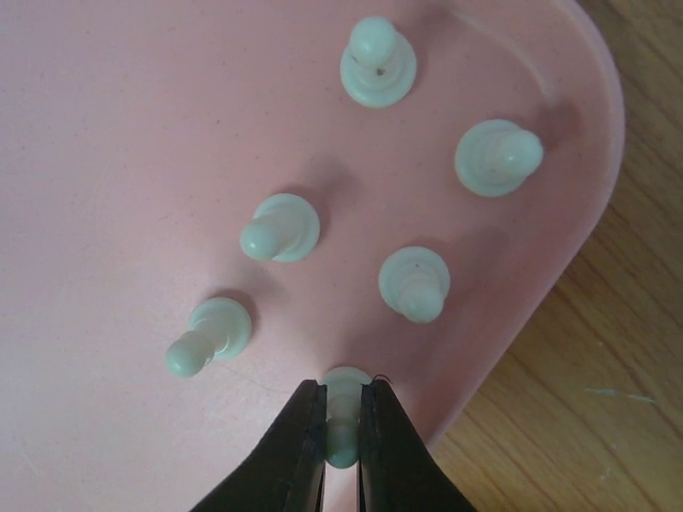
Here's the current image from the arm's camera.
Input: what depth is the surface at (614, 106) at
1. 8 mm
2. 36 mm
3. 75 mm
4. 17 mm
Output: 3
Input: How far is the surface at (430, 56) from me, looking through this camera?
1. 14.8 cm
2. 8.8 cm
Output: 2
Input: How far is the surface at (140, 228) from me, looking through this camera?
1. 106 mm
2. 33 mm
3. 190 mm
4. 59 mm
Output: 1
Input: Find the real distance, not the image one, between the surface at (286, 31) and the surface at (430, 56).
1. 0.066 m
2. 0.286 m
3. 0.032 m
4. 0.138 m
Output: 3
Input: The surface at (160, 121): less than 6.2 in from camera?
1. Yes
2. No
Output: 1
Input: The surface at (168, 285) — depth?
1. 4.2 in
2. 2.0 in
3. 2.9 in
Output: 1
